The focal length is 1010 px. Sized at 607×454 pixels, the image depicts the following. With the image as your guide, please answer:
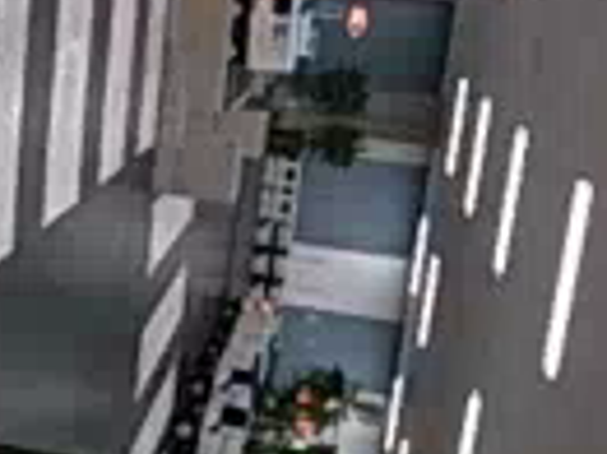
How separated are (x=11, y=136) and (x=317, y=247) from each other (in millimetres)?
11272

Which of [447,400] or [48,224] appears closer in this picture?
[48,224]

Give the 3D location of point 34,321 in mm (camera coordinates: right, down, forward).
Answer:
(-1170, 414, 4263)

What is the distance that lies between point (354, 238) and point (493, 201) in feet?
17.457

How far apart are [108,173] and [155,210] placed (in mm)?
1633

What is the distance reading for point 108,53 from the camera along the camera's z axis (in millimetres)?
4904

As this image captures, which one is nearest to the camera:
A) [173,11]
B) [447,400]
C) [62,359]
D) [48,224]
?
[48,224]

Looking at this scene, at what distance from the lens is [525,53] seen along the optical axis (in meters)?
8.991

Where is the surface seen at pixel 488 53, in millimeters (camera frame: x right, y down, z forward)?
(1873, -1851, 11109)

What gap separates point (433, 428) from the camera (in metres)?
10.794

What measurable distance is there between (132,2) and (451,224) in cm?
728.4

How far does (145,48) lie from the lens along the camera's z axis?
18.926 feet

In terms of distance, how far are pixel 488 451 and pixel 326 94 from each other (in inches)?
288.92

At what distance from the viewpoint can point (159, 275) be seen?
749.9 cm

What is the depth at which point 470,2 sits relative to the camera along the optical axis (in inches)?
517.98

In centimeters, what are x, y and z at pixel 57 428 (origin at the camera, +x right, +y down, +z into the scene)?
(-123.3, 101.0, 494.0)

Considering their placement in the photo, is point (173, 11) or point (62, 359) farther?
point (173, 11)

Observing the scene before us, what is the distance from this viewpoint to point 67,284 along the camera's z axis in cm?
473.1

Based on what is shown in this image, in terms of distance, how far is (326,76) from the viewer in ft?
47.277

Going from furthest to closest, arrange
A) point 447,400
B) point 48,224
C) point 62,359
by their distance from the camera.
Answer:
1. point 447,400
2. point 62,359
3. point 48,224

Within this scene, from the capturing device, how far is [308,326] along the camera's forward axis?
48.821 feet

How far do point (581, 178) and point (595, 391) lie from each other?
1487 millimetres

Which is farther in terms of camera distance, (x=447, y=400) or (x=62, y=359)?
(x=447, y=400)
